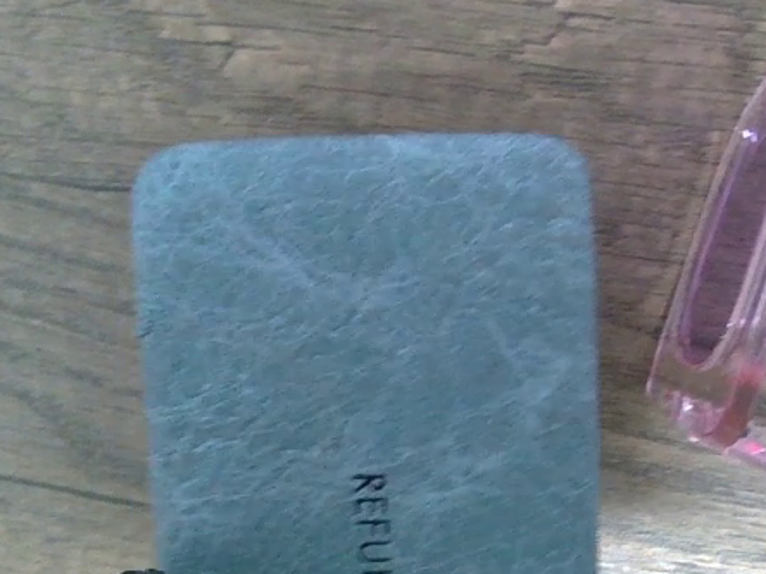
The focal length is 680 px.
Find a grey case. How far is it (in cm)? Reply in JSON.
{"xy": [368, 307], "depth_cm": 9.4}
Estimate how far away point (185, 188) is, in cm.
9.3
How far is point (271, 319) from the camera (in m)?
0.09
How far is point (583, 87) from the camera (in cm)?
12.6
